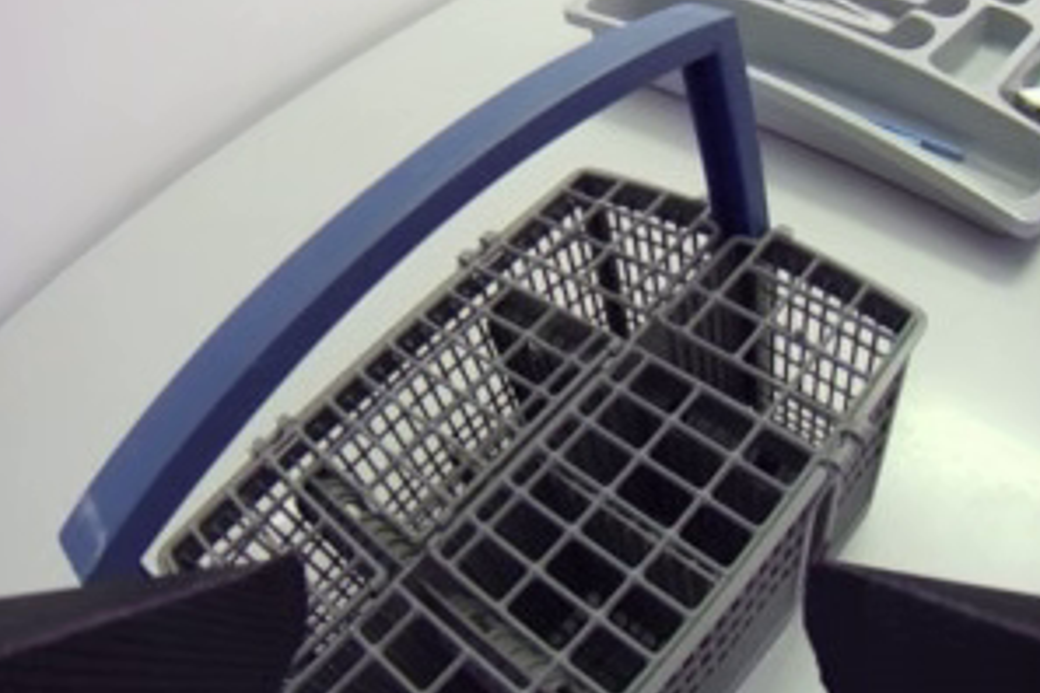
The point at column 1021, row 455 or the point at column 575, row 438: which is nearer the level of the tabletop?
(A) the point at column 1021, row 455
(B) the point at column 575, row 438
A
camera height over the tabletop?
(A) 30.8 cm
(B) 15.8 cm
A
